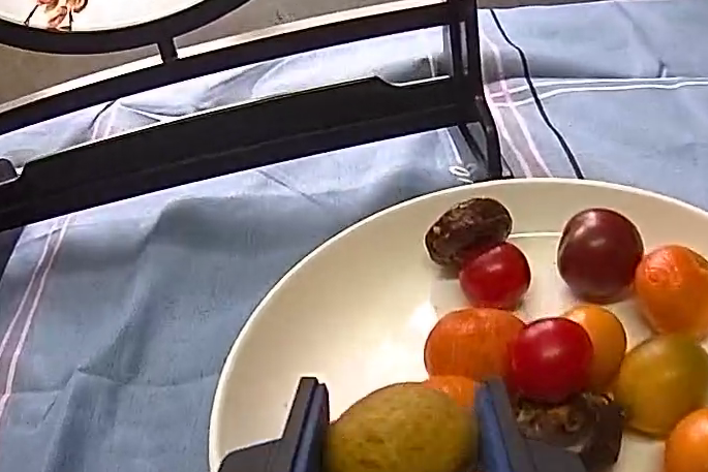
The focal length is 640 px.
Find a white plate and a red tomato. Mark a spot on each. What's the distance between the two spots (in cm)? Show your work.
White plate: pixel (352, 314), depth ≈ 29.4 cm
Red tomato: pixel (496, 277), depth ≈ 28.2 cm
Gap across the image ≈ 6.7 cm
Depth gap = 29.4 - 28.2 = 1.2 cm
Straight-line distance = √(gap across the image² + depth gap²) = √(6.7² + 1.2²) = 6.8 cm
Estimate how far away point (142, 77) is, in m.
0.339
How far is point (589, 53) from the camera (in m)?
0.503
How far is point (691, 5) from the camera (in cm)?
56.3
